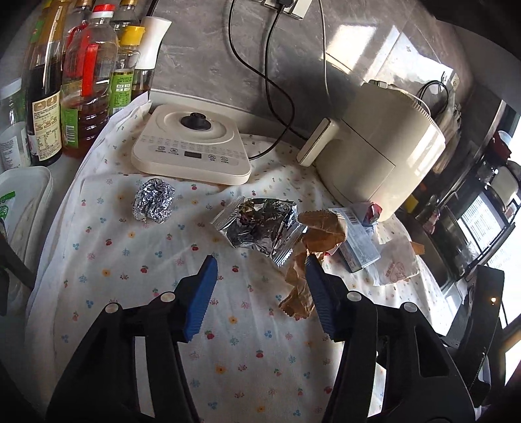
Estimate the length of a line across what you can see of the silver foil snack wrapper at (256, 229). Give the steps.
Physical size ≈ 6.0 cm
Edge pixels: (248, 248), (270, 198)
Size in pixels = √((270 - 248)² + (248 - 198)²) = 55 px
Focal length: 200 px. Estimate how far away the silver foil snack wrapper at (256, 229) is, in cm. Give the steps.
Depth = focal length · physical size / size in pixels = 200 · 6.0 / 55 = 21.8 cm
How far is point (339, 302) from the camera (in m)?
0.07
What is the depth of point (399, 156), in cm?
28.0
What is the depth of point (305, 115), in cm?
45.7
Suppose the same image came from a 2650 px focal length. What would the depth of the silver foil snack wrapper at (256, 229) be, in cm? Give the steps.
Depth = focal length · physical size / size in pixels = 2650 · 6.0 / 55 = 289.1 cm
